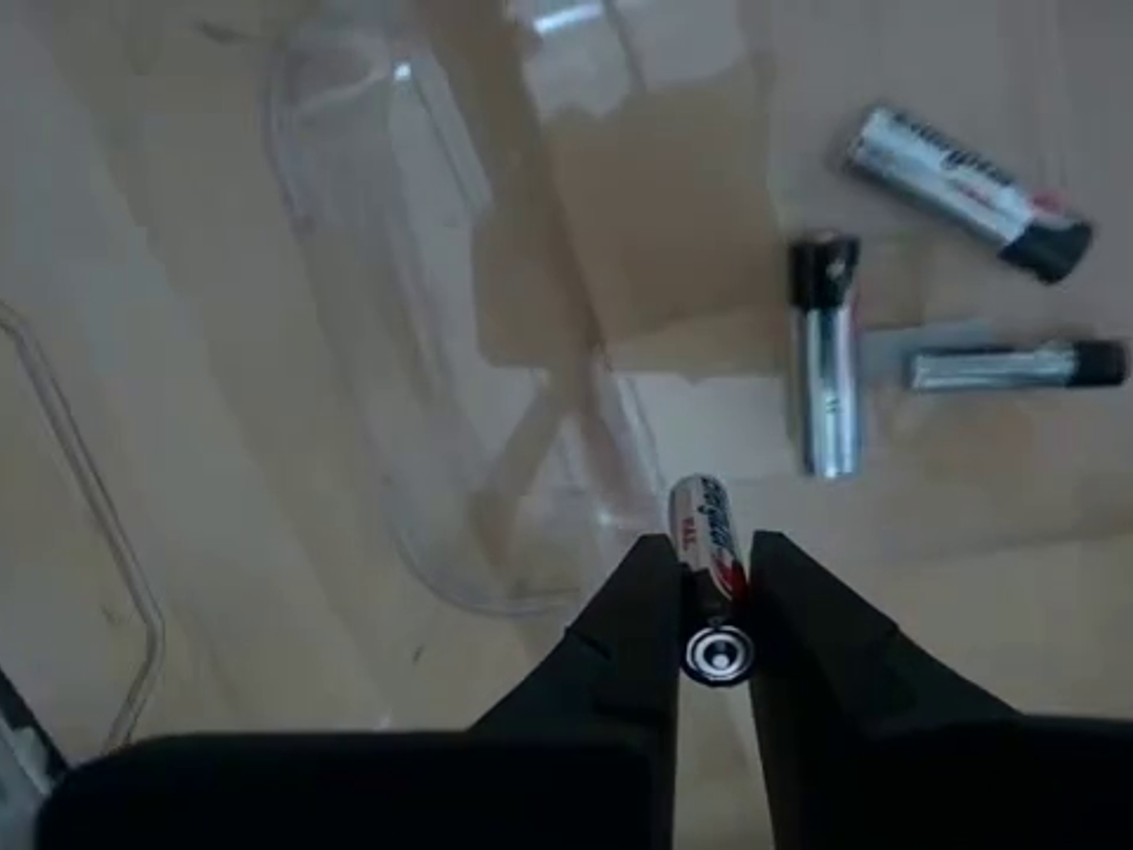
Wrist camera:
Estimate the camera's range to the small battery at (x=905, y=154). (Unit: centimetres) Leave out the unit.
13.7
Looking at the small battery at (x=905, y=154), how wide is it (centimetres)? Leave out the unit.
1.2
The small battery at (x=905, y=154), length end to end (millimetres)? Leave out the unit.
48
